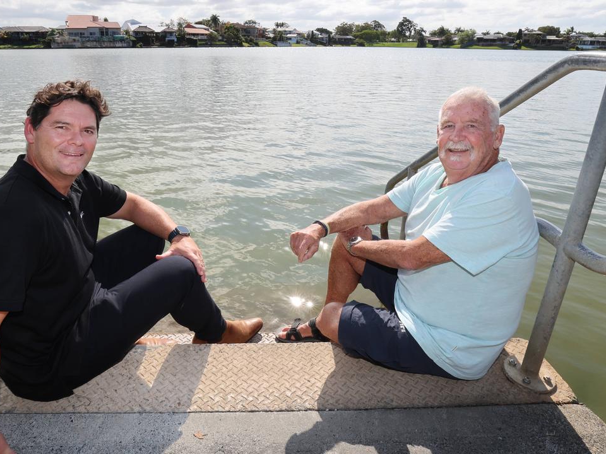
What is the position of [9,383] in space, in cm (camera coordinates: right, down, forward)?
(-137, 73, 217)

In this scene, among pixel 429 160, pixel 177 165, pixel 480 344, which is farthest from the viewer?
pixel 177 165

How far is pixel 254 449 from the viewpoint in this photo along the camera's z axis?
208 cm

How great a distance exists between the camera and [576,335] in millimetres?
4705

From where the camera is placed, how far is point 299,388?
2471mm

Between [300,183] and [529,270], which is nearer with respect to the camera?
[529,270]

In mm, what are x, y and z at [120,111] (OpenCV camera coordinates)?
(-6770, -4308, 17615)

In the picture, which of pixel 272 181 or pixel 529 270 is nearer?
pixel 529 270

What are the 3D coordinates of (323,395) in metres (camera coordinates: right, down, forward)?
(0.10, 0.84, 2.43)

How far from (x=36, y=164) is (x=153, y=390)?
48.7 inches

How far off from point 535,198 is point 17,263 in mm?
8419

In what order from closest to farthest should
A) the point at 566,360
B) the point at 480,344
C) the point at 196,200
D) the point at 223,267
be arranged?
the point at 480,344 < the point at 566,360 < the point at 223,267 < the point at 196,200

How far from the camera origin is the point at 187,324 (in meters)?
2.95

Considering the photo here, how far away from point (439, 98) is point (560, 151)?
472 inches

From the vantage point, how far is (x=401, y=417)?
2316 mm

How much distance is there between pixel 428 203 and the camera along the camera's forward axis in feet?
9.12

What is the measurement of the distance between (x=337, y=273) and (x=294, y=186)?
5.61m

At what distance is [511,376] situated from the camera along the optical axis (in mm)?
2604

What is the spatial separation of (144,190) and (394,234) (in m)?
4.31

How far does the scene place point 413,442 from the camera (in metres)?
2.18

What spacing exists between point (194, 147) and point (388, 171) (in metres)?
4.71

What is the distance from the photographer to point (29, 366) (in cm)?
210

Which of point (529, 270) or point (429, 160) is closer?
point (529, 270)
